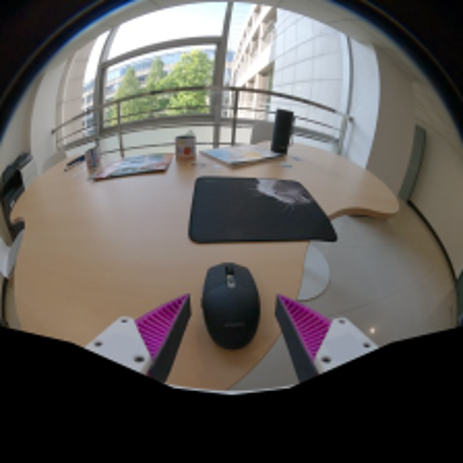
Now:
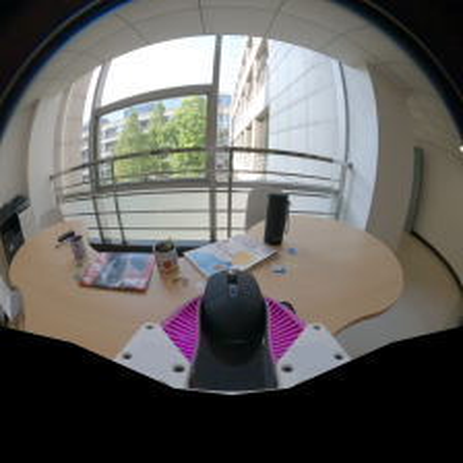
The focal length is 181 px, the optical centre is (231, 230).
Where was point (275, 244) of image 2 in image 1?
[282, 152]
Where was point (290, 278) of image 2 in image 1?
[297, 171]
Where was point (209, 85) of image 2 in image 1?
[218, 37]
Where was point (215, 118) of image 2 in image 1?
[223, 64]
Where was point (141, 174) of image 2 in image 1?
[146, 113]
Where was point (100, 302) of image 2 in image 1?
[117, 184]
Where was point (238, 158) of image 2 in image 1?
[244, 97]
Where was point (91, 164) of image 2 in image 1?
[96, 108]
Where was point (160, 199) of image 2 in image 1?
[164, 134]
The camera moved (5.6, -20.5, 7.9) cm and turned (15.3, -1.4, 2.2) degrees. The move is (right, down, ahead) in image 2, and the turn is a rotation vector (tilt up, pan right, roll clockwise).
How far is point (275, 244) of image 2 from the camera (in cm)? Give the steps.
In image 1: (282, 152)
Lens distortion: too large to triangulate
Depth: about 71.9 cm
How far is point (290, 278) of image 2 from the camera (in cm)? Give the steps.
In image 1: (297, 171)
Lens distortion: too large to triangulate
Depth: about 53.4 cm
